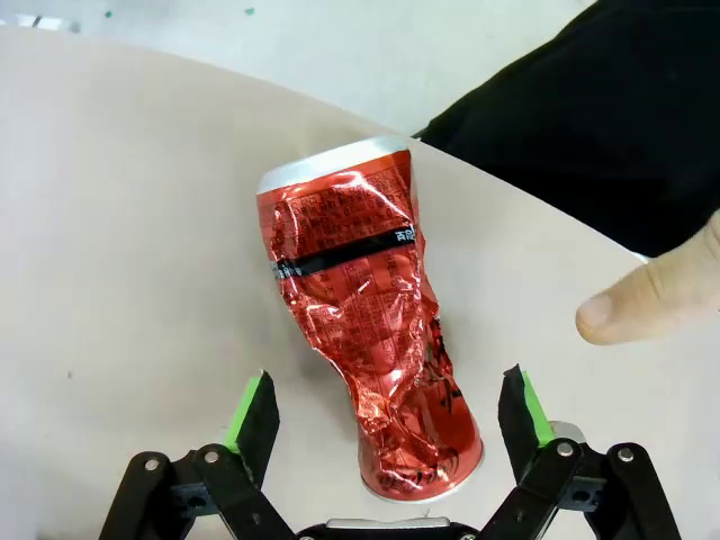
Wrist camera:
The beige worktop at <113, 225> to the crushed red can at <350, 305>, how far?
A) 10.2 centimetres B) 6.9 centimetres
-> A
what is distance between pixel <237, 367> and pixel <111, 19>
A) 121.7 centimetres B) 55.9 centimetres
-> A
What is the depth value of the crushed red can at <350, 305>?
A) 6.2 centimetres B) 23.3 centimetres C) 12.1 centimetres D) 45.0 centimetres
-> C
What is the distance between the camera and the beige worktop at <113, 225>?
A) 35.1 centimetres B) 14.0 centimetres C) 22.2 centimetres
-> B
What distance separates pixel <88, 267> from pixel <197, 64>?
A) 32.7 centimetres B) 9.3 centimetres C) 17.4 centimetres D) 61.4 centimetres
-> B
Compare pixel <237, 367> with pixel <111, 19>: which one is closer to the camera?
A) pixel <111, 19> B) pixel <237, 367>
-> B
